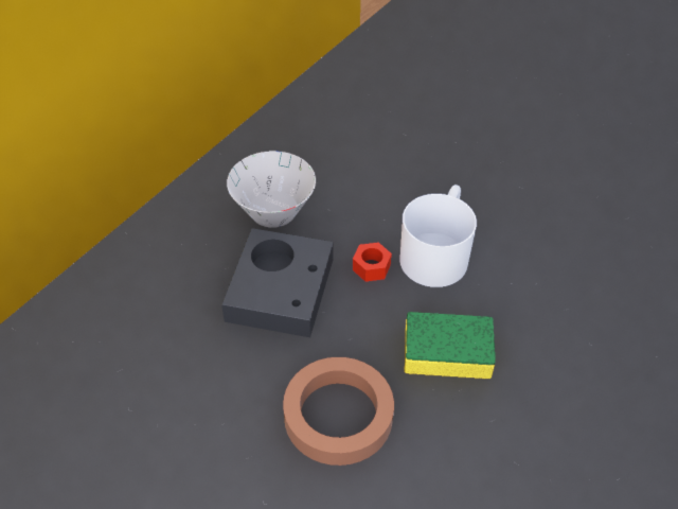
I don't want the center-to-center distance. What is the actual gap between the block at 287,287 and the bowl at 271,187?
Approx. 0.6 inches
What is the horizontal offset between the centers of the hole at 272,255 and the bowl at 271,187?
Approx. 3.9 inches
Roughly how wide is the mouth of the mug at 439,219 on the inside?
Approx. 3.1 inches
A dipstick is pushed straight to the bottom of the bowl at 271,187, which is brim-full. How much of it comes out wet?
Approx. 1.8 inches
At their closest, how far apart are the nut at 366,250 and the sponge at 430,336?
Approx. 2.9 inches
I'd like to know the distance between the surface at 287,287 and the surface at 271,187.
Approx. 7.1 inches
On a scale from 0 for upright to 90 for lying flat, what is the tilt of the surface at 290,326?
Approx. 0°
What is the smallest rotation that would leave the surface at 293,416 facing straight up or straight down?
Approx. 0°
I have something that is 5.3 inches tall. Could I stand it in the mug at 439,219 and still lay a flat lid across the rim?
No
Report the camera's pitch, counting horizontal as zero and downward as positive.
Approx. 49°
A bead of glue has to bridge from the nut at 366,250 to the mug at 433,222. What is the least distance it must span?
Approx. 0.4 inches
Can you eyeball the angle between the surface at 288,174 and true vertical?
Approx. 26°
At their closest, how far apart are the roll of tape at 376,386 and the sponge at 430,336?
Approx. 1.2 inches
